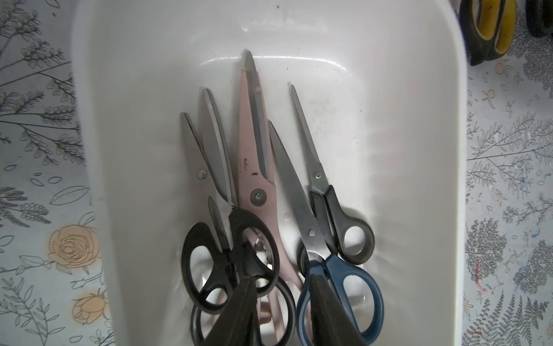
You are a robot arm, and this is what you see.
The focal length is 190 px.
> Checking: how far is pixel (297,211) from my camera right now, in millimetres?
141
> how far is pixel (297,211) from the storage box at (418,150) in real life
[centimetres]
8.5
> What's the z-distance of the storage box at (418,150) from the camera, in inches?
4.8
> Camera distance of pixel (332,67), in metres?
0.143
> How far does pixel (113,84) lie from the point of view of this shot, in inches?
2.8
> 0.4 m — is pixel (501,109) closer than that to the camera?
Yes.
